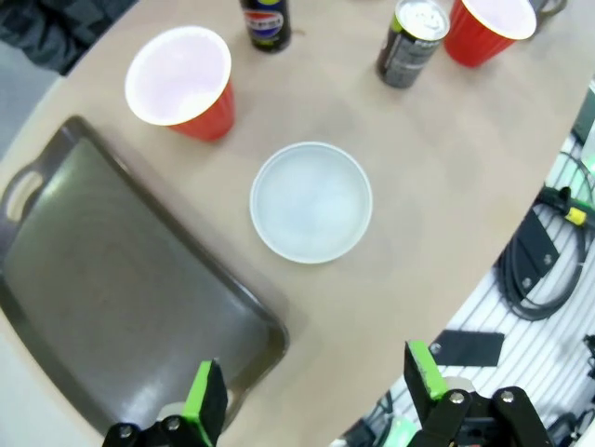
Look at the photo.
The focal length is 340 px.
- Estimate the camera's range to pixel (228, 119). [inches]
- 11.8 inches.
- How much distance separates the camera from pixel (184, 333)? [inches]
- 12.9 inches.
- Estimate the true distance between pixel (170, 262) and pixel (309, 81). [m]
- 0.234 metres.
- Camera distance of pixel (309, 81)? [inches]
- 12.9 inches.
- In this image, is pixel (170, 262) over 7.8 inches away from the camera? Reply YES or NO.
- YES.
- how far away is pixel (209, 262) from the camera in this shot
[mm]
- 327 millimetres.
